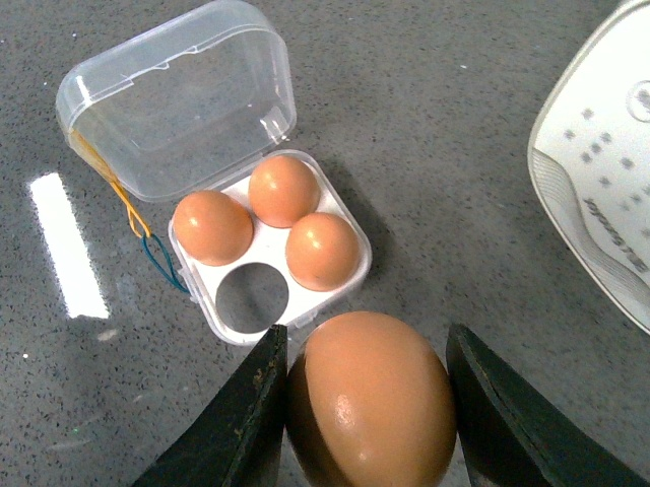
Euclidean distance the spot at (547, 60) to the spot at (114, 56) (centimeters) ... 30.8
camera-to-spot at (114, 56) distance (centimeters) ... 15.7
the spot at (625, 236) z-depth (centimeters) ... 19.1
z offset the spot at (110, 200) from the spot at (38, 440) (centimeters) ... 5.5
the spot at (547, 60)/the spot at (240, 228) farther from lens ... spot at (547, 60)
